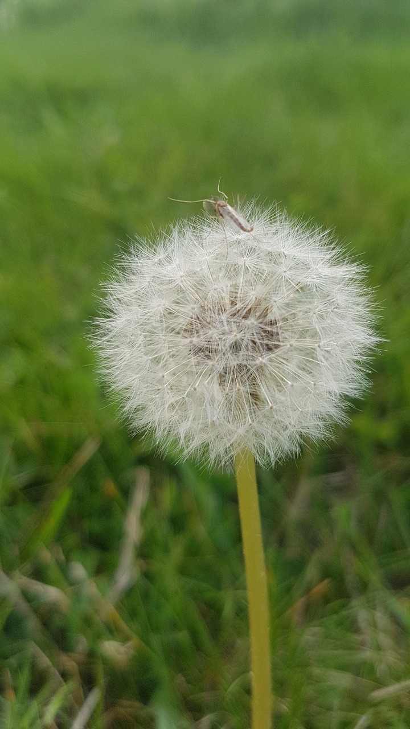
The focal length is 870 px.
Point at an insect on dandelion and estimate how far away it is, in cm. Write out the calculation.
Location: (222, 210)
Opposite edges: (169, 197), (252, 225)
Size in pixels = √((252 - 169)² + (225 - 197)²) = 88 px
Actual size ≈ 1.5 cm
Depth = focal length · actual size / size in pixels = 870 · 1.5 / 88 = 14.8 cm
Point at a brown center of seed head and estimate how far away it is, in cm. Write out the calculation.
Location: (233, 342)
Opposite edges: (217, 299), (257, 402)
Size in pixels = √((257 - 217)² + (402 - 299)²) = 110 px
Actual size ≈ 1.8 cm
Depth = focal length · actual size / size in pixels = 870 · 1.8 / 110 = 14.2 cm
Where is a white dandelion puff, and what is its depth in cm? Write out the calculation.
Location: (236, 337)
Opposite edges: (101, 352), (372, 322)
Size in pixels = √((372 - 101)² + (352 - 322)²) = 273 px
Actual size ≈ 4.7 cm
Depth = focal length · actual size / size in pixels = 870 · 4.7 / 273 = 15.0 cm
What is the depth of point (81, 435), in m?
0.214
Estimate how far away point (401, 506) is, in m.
0.202
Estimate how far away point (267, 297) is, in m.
0.149
